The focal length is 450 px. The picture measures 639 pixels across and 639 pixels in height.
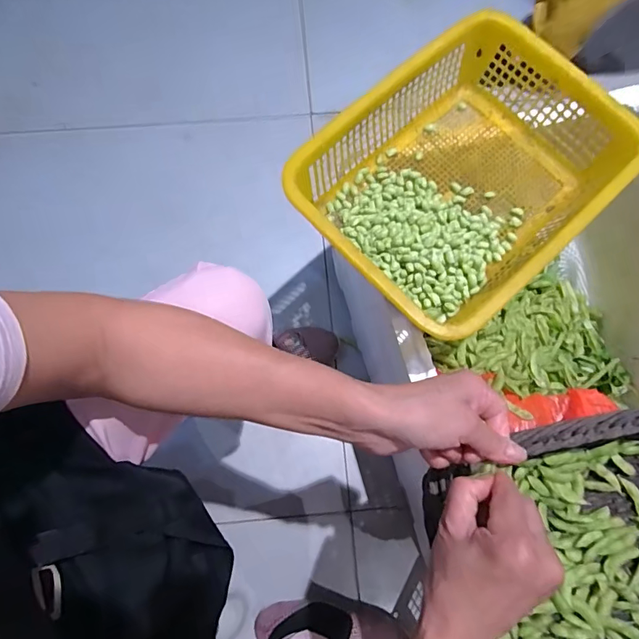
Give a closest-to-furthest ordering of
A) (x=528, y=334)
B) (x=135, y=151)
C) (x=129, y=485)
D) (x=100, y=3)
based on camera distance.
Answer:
(x=129, y=485) → (x=528, y=334) → (x=135, y=151) → (x=100, y=3)

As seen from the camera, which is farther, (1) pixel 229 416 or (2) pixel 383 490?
(2) pixel 383 490

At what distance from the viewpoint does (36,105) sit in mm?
1266

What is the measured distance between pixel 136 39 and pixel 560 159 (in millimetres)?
1108

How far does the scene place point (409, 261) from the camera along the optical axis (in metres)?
0.505

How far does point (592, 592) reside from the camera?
0.432 meters

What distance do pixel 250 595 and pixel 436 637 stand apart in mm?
535

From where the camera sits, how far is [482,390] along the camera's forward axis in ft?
1.092

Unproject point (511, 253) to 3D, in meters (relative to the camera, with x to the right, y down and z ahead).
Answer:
(0.234, -0.079, 0.556)

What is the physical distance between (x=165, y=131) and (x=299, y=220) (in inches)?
13.29

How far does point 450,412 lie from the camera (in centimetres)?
30.3

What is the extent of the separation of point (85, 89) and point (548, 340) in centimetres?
131.0

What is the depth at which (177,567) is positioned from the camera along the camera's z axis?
442 millimetres

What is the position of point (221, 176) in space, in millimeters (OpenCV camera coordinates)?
(-204, -296, 942)

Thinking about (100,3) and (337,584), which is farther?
(100,3)

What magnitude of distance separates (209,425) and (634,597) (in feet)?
2.027

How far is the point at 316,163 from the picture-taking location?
0.525 m

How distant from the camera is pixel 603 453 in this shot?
0.462m

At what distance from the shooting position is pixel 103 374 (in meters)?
0.311

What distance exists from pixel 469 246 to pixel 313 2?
123.3cm

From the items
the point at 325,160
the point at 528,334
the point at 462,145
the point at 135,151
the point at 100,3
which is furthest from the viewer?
the point at 100,3

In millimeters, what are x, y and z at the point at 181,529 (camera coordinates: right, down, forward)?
(-147, 223, 462)
